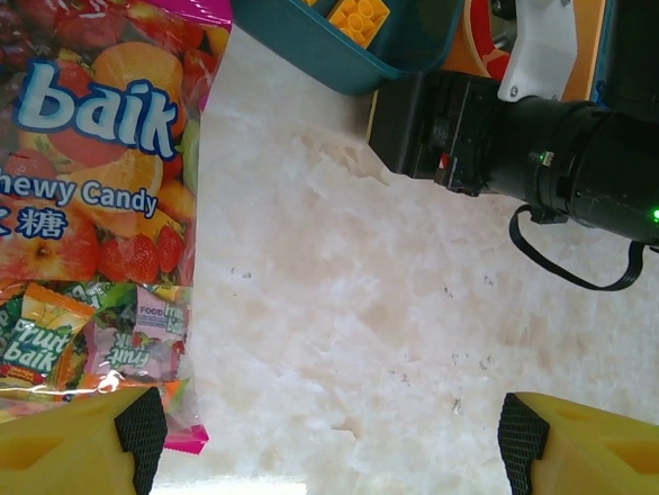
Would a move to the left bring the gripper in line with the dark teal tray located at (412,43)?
Nope
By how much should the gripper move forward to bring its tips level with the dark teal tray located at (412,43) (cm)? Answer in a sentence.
Moving straight along its axis, the tool tip reaches the level of the dark teal tray located at (412,43) after 28.3 cm.
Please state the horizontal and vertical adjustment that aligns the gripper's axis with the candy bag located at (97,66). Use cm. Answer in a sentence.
The in-plane displacement from the gripper axis to the candy bag located at (97,66) amounts to 10.3 cm to the left and 6.0 cm up.
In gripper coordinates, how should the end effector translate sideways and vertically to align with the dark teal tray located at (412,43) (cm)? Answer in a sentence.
The alignment correction needed for the dark teal tray located at (412,43) in gripper coordinates is 5.7 cm to the right and 6.7 cm up.
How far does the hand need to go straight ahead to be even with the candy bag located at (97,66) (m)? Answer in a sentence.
The axial distance from the jaws to the candy bag located at (97,66) is 0.136 m.
